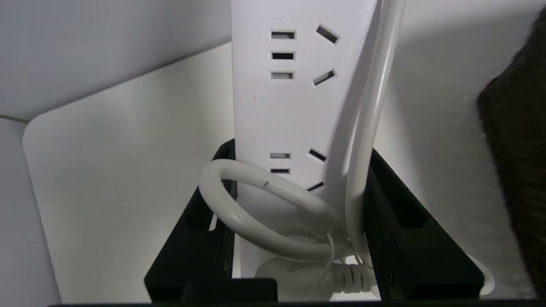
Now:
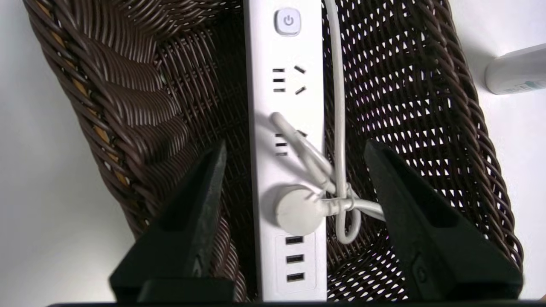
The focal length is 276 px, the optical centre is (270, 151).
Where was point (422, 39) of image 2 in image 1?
out of view
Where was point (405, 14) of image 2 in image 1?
out of view
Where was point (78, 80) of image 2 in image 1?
out of view
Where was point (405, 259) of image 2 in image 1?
on the gripper
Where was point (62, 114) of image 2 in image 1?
[398, 129]
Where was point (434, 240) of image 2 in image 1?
on the gripper
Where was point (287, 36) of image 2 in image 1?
out of view
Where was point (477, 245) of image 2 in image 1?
on the gripper
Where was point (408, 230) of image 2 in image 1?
on the gripper
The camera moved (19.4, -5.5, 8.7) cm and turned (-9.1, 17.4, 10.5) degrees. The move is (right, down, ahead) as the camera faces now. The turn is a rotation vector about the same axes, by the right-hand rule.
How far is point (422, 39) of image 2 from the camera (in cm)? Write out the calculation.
In image 1: out of view, so can't triangulate
Depth by eye ≈ 17.1 cm
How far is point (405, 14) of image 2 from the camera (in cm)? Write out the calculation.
In image 1: out of view, so can't triangulate
Depth by eye ≈ 17.5 cm
